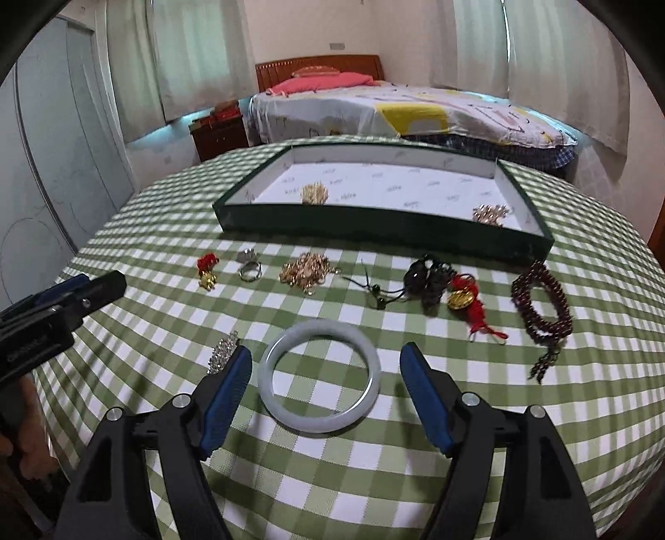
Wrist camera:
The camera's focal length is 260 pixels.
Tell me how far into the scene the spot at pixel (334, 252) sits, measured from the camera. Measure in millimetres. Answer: 218 millimetres
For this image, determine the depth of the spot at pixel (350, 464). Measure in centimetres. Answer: 10.3 centimetres
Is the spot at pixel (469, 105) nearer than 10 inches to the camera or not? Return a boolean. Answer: False
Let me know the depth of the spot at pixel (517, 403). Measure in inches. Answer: 4.1 inches
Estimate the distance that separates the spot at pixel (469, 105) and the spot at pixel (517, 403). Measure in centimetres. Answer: 110.4 centimetres
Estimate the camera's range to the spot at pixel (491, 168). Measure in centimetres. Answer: 29.1 centimetres
